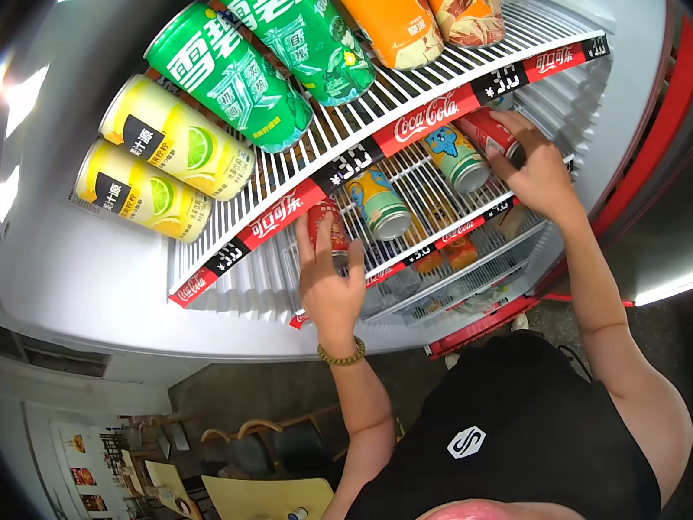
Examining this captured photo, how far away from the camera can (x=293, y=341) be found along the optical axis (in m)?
0.396

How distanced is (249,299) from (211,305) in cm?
6.8

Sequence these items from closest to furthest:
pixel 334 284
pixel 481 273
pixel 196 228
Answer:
pixel 196 228, pixel 334 284, pixel 481 273

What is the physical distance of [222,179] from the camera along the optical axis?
0.652ft

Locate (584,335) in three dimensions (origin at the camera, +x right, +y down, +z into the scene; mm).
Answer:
(363, 116, 273)

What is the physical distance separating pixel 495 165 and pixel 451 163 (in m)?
0.057

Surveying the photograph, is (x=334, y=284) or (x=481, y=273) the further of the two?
(x=481, y=273)

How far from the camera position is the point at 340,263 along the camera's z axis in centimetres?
38.0

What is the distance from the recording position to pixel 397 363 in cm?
149.9

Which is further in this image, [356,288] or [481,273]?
[481,273]

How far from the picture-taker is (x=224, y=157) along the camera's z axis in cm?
18.9

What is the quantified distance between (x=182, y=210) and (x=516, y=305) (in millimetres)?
1262

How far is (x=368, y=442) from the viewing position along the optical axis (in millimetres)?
341

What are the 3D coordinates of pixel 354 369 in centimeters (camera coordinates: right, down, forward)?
(1.1, 16.3, 37.1)

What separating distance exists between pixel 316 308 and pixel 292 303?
0.087 meters

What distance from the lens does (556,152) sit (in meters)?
0.217

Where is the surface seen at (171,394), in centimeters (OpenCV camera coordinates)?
(-227.2, 168.4, 252.7)

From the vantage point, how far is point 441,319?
1.191 m

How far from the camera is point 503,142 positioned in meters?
0.259

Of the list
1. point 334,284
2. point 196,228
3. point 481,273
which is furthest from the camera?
point 481,273

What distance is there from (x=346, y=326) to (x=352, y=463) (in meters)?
0.215

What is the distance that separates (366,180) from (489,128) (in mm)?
183
